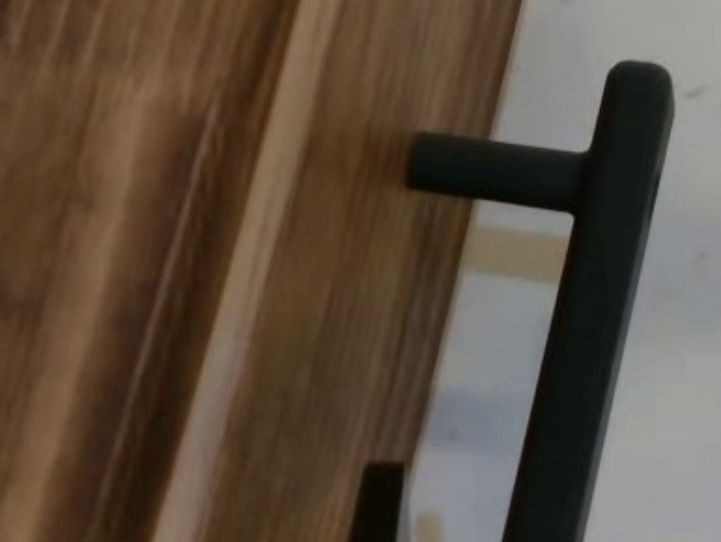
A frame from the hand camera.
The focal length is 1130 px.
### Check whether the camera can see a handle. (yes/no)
yes

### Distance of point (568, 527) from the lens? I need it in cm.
22.1 cm

